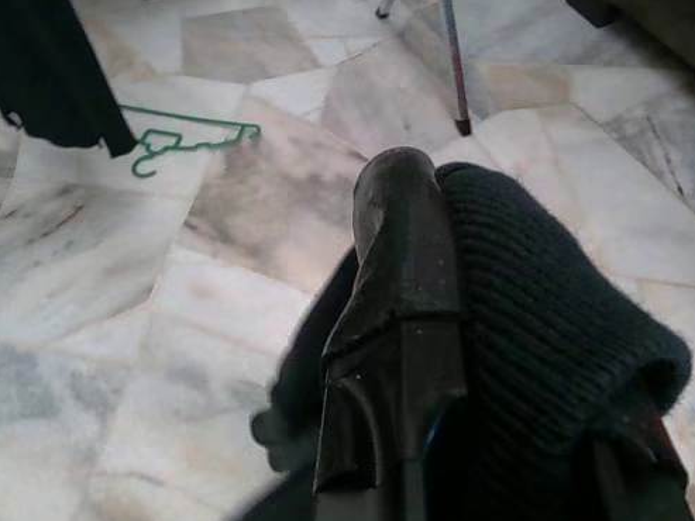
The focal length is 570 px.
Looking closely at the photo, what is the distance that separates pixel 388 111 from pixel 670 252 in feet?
1.91

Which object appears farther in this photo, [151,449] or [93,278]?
[93,278]

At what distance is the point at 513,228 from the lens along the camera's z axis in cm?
7.1

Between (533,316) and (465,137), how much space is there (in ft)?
3.56

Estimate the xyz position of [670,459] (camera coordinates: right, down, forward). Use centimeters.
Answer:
(3.7, 2.3, 6.5)

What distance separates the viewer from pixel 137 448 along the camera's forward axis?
82.2 centimetres

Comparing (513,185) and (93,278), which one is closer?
(513,185)

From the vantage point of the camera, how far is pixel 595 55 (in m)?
1.21

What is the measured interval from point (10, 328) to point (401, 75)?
85.5cm

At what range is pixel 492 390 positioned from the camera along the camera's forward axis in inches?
2.39

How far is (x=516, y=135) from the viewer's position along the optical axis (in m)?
1.09

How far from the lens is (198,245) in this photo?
0.99m

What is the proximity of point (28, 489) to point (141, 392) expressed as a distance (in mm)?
180

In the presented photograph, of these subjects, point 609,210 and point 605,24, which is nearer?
point 609,210

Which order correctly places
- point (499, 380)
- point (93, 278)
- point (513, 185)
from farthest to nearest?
point (93, 278)
point (513, 185)
point (499, 380)

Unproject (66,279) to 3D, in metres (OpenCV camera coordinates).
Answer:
(-0.458, 0.030, 0.966)

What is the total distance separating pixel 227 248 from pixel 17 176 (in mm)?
438

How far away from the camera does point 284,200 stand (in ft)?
3.38

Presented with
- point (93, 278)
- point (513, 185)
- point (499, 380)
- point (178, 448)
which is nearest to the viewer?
point (499, 380)

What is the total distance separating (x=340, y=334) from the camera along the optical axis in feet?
0.23

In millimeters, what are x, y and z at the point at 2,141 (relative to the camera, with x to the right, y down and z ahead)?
(-663, -230, 1132)

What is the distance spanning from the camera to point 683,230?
3.175 feet

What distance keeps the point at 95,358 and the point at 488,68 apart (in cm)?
93.6
